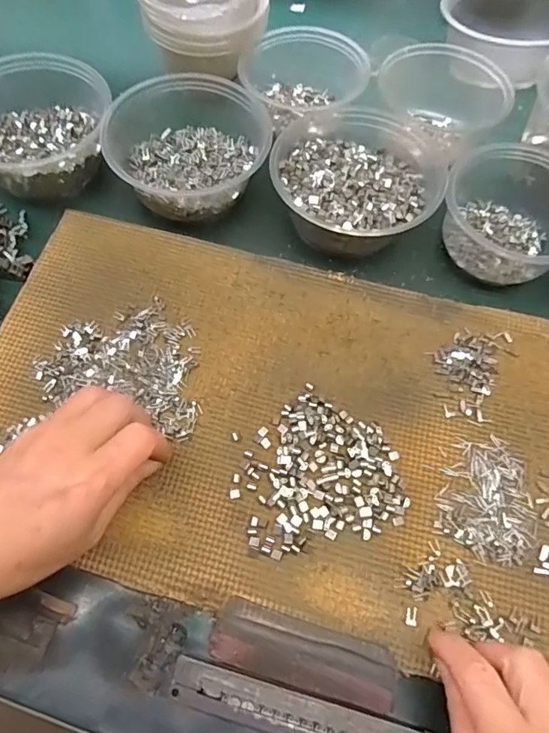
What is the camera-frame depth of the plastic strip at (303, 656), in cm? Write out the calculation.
Opposite edges: (213, 625), (395, 687)
Physical span across the line of sight ≈ 11.1 cm
Span in pixels = √((395 − 213)² + (687 − 625)²) = 192 px
Focal length ≈ 500 px
Depth = focal length × physical span / span in pixels = 500 × 11.1 / 192 = 28.9 cm
